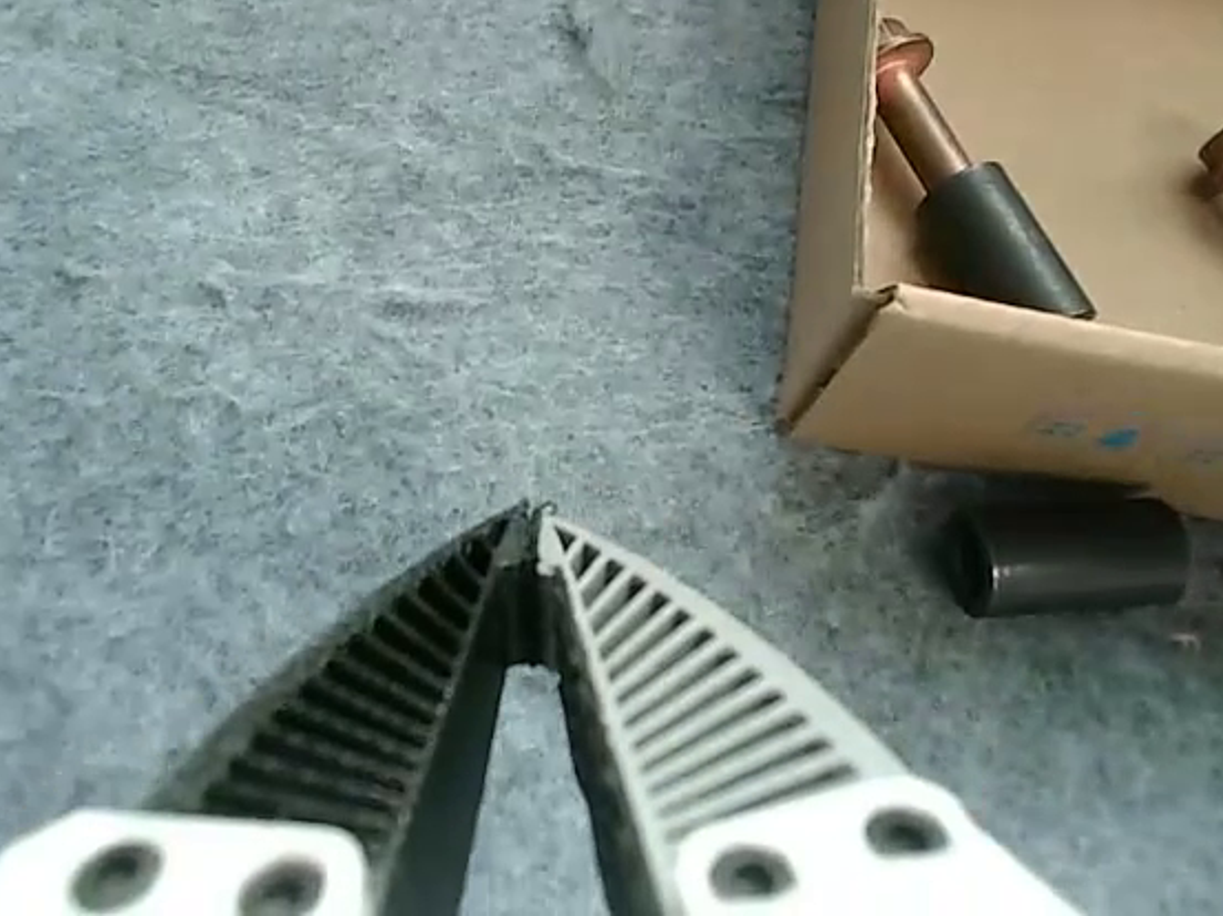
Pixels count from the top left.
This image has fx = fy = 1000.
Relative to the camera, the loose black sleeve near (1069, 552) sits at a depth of 6.3 inches.
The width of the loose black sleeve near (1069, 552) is 0.7 inches.
